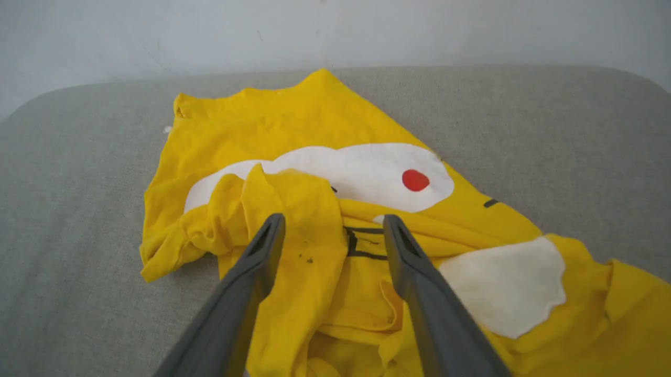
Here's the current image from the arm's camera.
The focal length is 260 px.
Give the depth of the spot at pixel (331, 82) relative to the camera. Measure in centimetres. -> Depth: 29.4 cm.
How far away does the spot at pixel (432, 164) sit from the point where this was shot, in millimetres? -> The depth is 209 mm.
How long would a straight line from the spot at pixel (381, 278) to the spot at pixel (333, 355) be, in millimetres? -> Best guess: 55 mm.
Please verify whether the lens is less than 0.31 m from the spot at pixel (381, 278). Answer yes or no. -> yes
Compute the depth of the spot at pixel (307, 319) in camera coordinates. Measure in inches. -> It's 5.7 in away.
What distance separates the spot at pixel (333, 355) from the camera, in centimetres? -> 15.8 cm or so.
